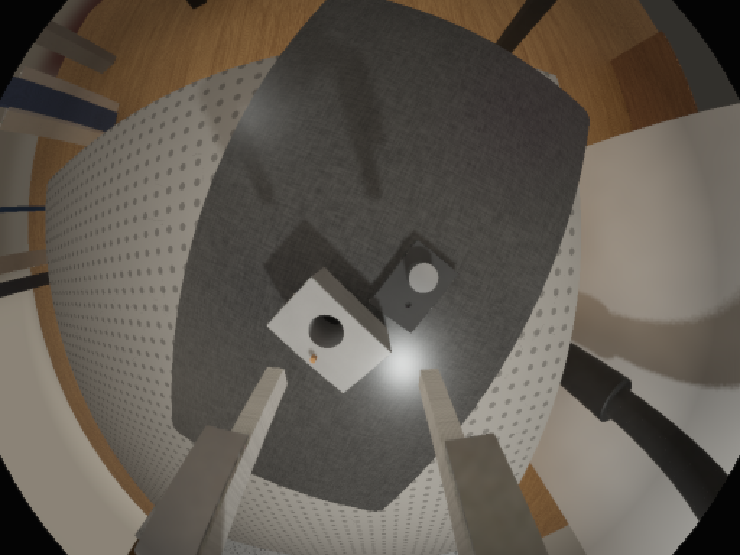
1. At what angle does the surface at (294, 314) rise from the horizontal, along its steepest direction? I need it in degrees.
0 deg
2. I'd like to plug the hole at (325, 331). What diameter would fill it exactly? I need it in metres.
0.03 m
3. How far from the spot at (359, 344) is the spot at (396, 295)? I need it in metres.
0.06 m
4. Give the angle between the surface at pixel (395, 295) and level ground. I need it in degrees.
0 deg
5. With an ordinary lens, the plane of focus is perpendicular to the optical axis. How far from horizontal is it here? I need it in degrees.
10 deg
